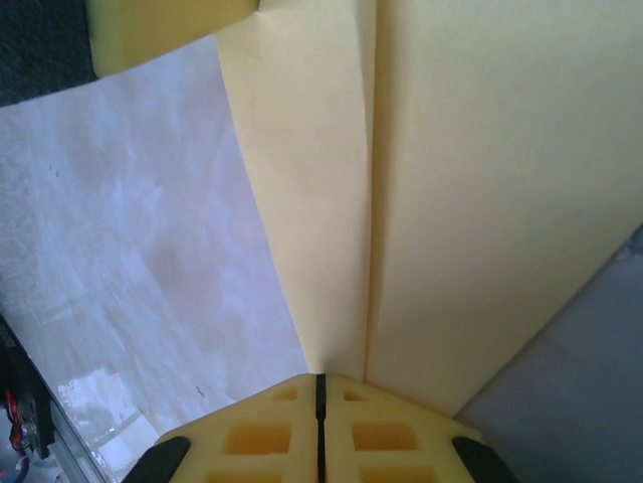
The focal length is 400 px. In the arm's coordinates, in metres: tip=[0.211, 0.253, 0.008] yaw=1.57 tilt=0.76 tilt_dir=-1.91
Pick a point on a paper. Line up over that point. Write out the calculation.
Paper: pixel (482, 201)
Going straight down, the gripper lands at: (329, 391)
Offset right in the picture ≈ 0.032 m
Offset up in the picture ≈ 0.048 m
Picture right, in the arm's axes = (cos(yaw), sin(yaw)) = (cos(1.57), sin(1.57)) = (0.001, 1.000)
Picture up, in the arm's axes = (-sin(yaw), cos(yaw)) = (-1.000, 0.001)
Move = offset right × picture right + offset up × picture up = 0.032 × (0.001, 1.000) + 0.048 × (-1.000, 0.001) = (-0.048, 0.032) m
New position = tip + move = (0.211, 0.253) + (-0.048, 0.032) = (0.163, 0.285) m
Distance to move = √((-0.048)² + 0.032²) = 0.058 m
Lined up already (within 0.02 m)? 0.058 ≥ 0.02, so no
